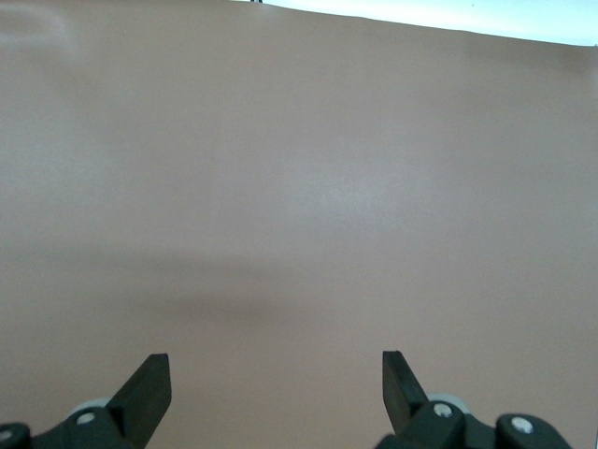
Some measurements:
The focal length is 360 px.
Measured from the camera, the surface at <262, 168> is 648 mm away.
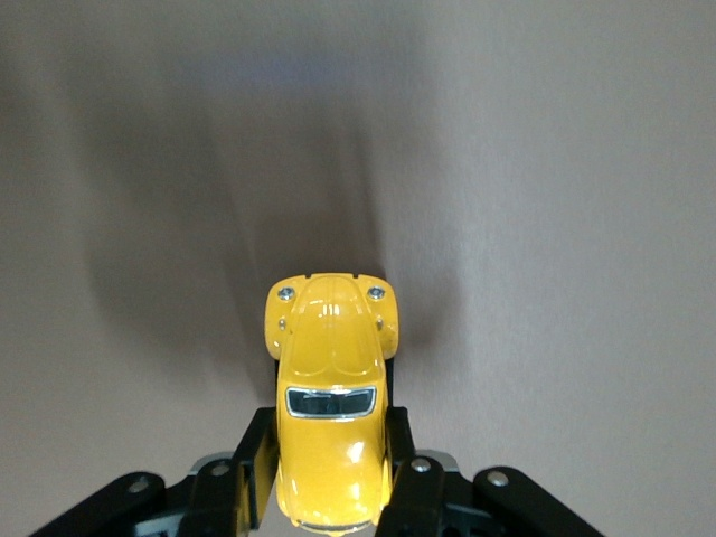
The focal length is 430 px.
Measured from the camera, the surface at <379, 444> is 134 mm away.
